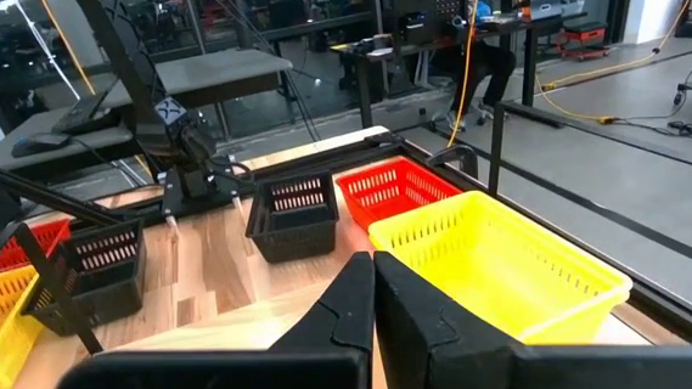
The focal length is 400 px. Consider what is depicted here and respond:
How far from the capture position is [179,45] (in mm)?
3170

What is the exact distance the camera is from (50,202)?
577mm

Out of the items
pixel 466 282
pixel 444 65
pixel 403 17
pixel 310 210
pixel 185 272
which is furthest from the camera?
pixel 444 65

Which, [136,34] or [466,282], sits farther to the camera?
[136,34]

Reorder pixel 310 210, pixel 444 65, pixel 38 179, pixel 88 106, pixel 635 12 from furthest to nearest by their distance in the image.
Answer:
pixel 635 12, pixel 444 65, pixel 88 106, pixel 38 179, pixel 310 210

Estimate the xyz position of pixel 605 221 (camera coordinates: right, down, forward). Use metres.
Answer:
(1.290, 0.137, 1.979)

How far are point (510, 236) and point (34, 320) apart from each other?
0.491m

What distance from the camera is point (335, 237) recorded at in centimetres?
48.5

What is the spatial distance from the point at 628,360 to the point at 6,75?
398.8 centimetres

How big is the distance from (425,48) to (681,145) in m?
1.761

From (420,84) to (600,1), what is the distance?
2282 mm

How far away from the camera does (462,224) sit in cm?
37.4

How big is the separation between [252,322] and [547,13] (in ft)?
9.961

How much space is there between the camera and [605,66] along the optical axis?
395.5 centimetres

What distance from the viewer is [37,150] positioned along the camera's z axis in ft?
2.853

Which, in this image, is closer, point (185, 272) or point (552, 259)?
point (552, 259)

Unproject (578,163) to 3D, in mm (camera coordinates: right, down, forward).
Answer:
(1474, -196, 2528)

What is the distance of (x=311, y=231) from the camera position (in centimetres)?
46.6

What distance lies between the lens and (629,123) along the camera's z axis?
2877 millimetres

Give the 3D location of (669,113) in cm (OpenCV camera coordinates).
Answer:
(236.3, -59.0, 291.6)

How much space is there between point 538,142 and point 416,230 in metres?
2.876

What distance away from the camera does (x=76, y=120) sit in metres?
0.983

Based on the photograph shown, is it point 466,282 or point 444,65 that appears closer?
point 466,282
